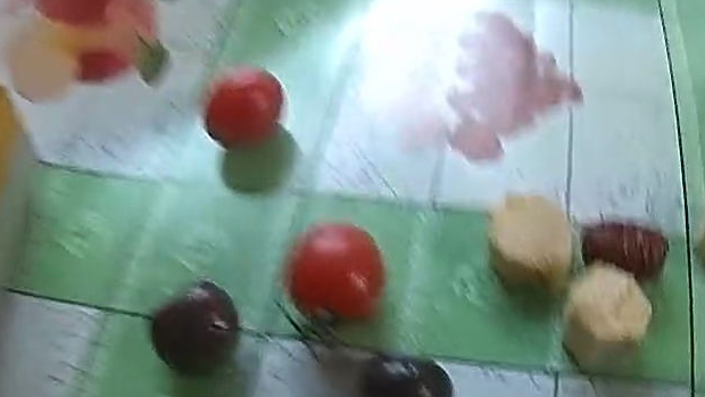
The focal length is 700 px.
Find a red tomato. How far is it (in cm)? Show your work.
Location: (336, 264)
Endpoints: (286, 266), (385, 276)
Span in pixels = √((385 - 286)² + (276 - 266)²) = 100 px
Real span ≈ 3.0 cm
Distance = focal length × real span / span in pixels = 700 × 3.0 / 100 = 21.0 cm
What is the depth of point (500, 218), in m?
0.230
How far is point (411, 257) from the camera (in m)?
0.241
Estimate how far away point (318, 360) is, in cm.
22.2
